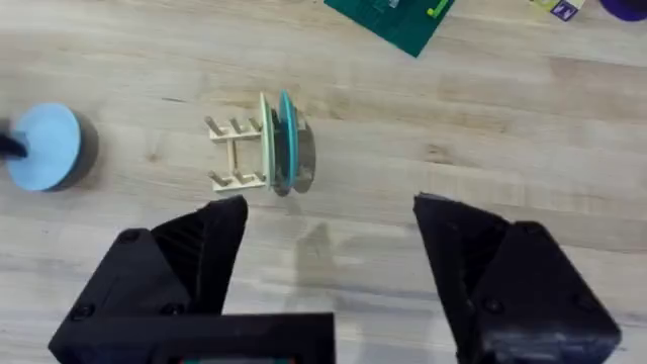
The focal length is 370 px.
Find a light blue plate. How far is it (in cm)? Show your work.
Position in the image: (48, 129)
Endpoints: (38, 190), (52, 103)
Size in the image = sqrt((52 - 38)^2 + (190 - 103)^2) = 88 px
Actual size ≈ 11.7 cm
Depth = focal length * actual size / size in the image = 370 * 11.7 / 88 = 49.2 cm
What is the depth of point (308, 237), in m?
0.478
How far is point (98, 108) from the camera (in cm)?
50.4
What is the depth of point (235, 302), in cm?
46.0
